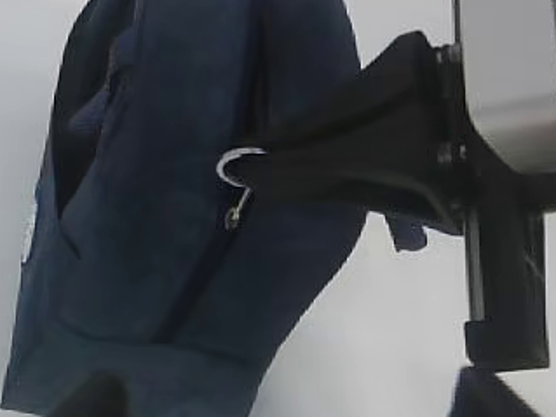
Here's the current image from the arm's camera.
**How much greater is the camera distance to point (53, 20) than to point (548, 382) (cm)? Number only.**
8.6

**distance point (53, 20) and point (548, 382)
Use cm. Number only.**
42.9

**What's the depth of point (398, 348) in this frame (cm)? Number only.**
53.5

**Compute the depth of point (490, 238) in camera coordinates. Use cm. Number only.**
22.7

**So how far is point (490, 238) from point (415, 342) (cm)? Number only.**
32.5

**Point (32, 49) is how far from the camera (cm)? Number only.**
61.0

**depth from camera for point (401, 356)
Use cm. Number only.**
53.2

